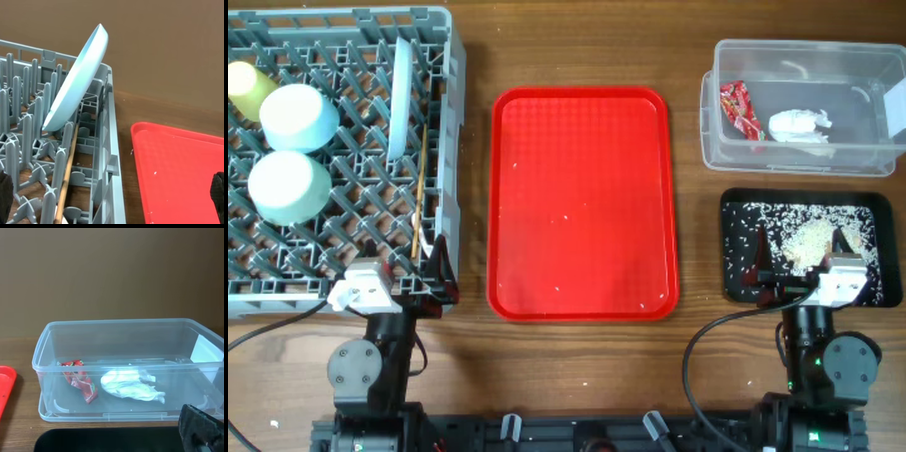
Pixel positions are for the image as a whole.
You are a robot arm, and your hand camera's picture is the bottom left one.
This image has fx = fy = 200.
From the wrist camera, does the white tissue seen at (130, 383) show up left or right of the gripper?
Answer:
right
Guess how far the red wrapper seen at (79, 379) is from the lens. [mm]
Answer:
295
The white tissue seen at (130, 383) is how far from the camera, in mm?
Answer:
303
By how much, and which way, is the red wrapper seen at (79, 379) off to the side of the gripper, in mm? Positive means right.
Answer:
-5
